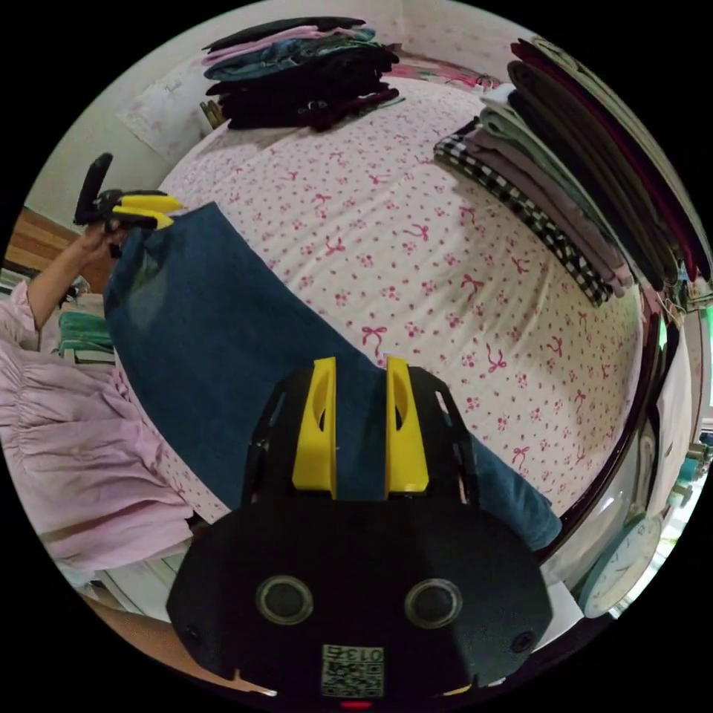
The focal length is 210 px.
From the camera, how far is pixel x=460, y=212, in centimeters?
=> 19.3 centimeters.
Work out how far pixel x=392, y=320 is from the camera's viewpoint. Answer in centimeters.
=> 19.3 centimeters.
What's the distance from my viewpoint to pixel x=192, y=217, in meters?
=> 0.229 meters.
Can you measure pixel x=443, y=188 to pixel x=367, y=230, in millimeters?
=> 128 millimeters.
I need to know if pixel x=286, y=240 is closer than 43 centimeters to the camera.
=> Yes.
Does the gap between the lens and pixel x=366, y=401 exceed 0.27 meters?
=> No.
